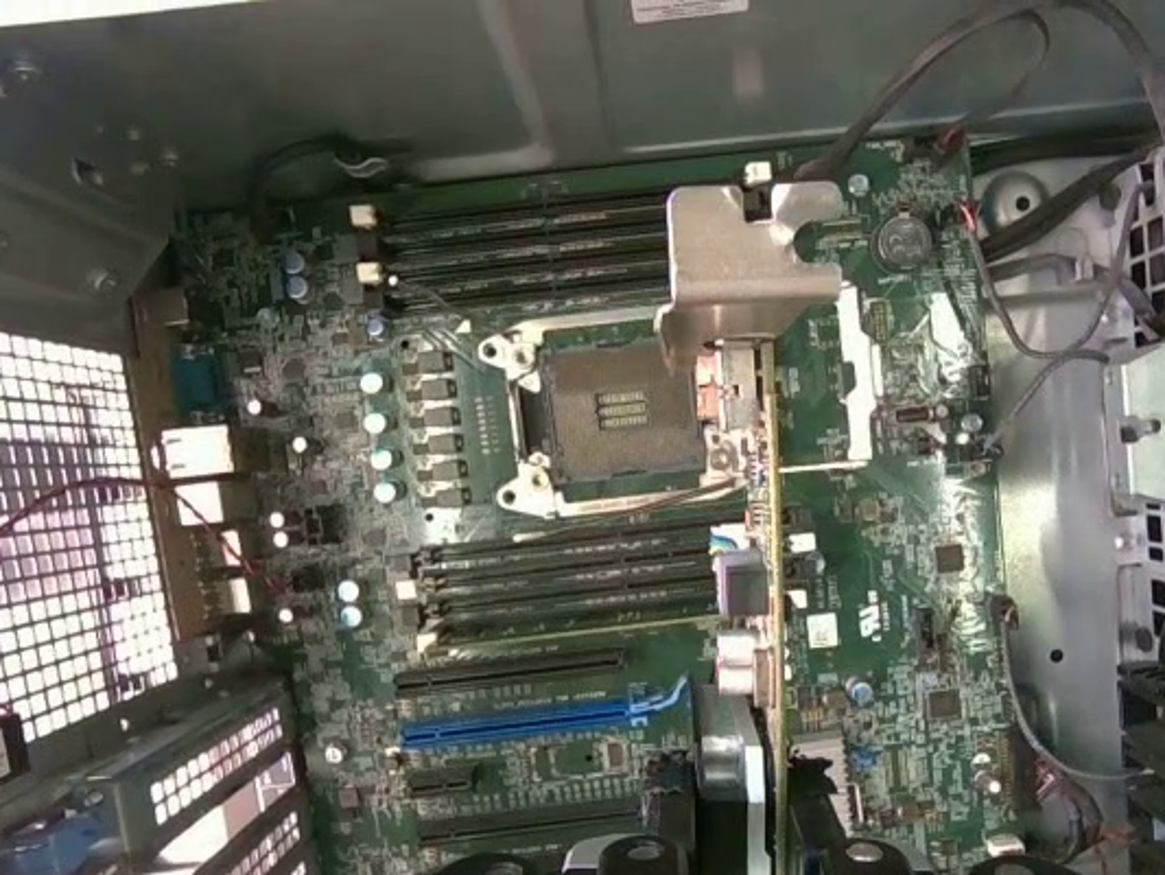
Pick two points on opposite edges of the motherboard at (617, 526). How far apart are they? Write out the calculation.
Real size ≈ 30.1 cm
Opposite edges: (201, 553), (995, 502)
Size in pixels = √((995 − 201)² + (553 − 502)²) = 796 px
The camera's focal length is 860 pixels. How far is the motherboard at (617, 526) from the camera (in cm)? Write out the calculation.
Distance from the camera = focal length × real size / size in pixels = 860 × 30.1 / 796 = 32.5 cm
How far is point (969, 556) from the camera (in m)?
0.339
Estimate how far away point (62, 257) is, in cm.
23.8
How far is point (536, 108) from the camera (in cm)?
27.3
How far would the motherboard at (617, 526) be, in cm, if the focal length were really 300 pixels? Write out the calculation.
Distance from the camera = focal length × real size / size in pixels = 300 × 30.1 / 796 = 11.3 cm
